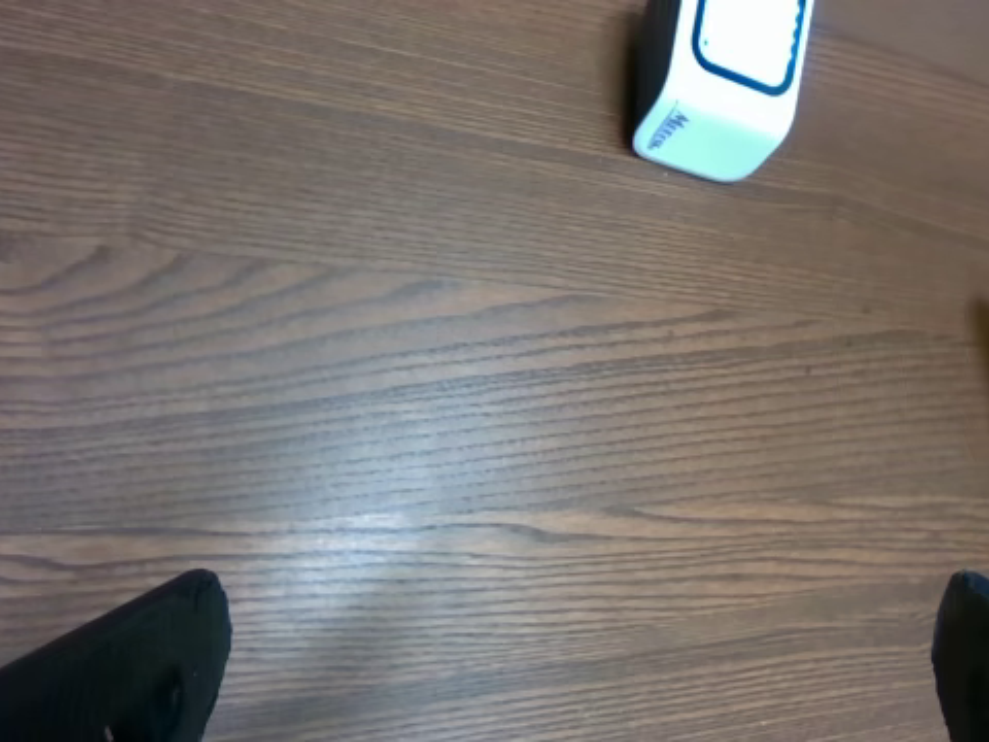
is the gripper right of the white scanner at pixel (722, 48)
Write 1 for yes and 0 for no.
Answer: 0
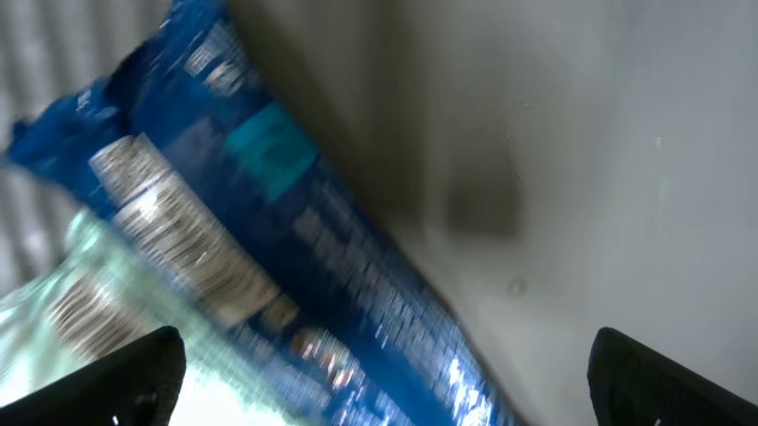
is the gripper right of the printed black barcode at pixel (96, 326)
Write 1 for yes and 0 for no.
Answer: 1
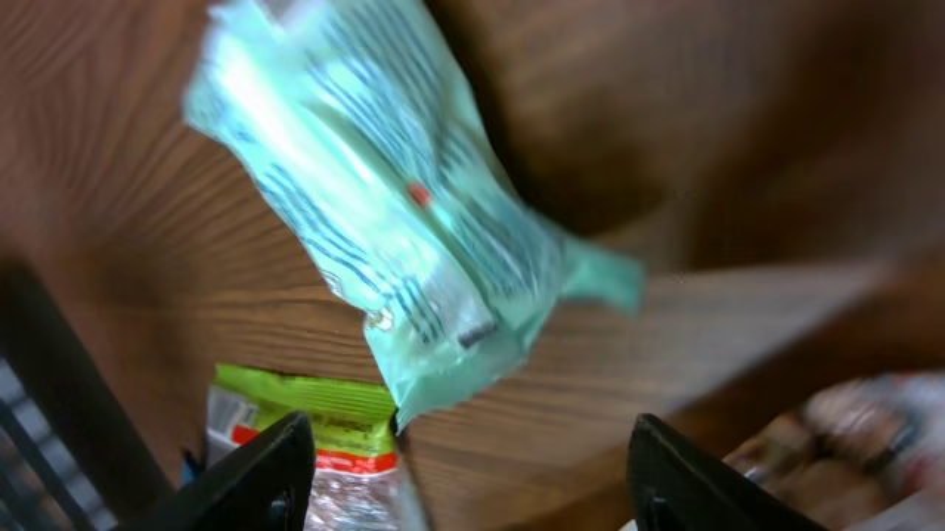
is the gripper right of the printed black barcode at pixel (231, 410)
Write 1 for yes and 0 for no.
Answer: 1
